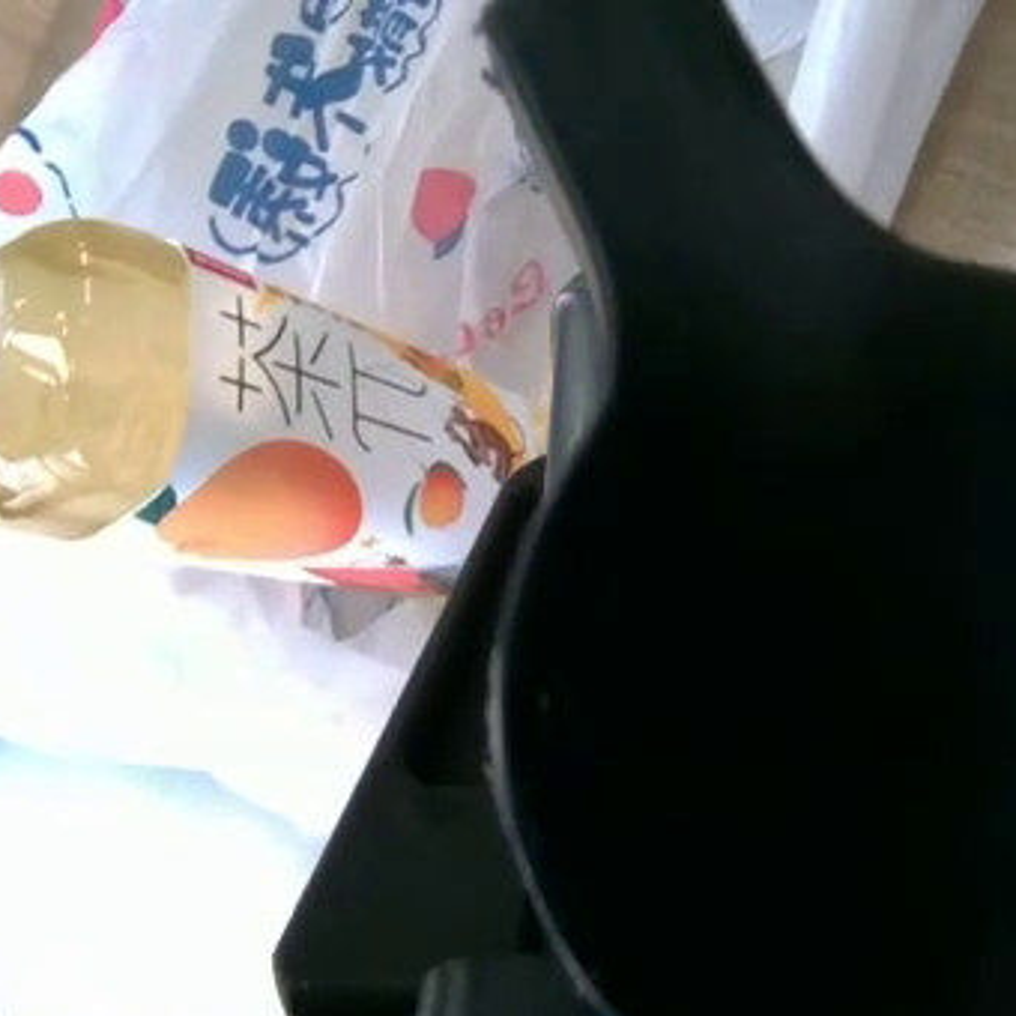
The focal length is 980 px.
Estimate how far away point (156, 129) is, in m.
0.27
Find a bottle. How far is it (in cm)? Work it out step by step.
Location: (121, 386)
Endpoints: (94, 533), (166, 243)
Size in pixels = sqrt((166 - 94)^2 + (533 - 243)^2) = 299 px
Physical size ≈ 6.2 cm
Distance = focal length * physical size / size in pixels = 980 * 6.2 / 299 = 20.3 cm
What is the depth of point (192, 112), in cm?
26.8
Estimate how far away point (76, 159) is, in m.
0.26
